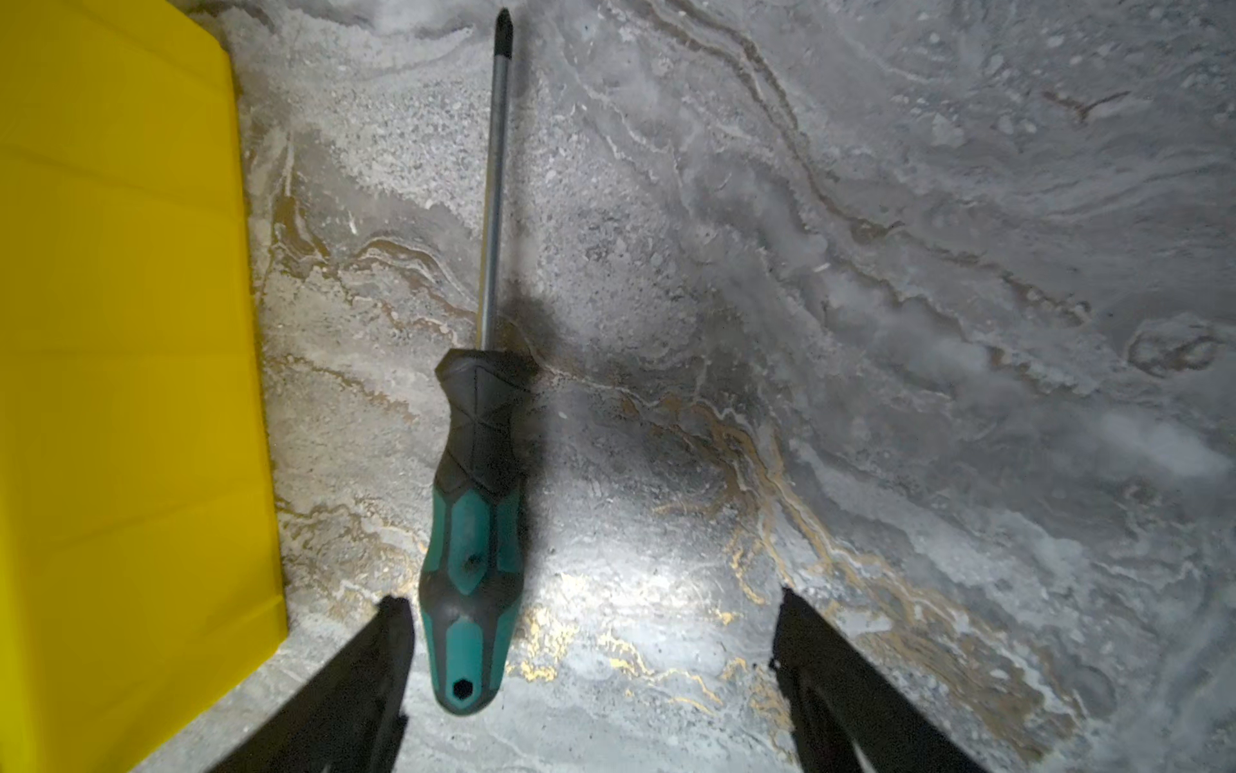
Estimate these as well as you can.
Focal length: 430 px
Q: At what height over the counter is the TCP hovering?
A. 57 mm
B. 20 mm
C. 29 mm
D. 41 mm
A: A
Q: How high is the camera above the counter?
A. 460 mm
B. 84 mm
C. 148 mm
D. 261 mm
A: C
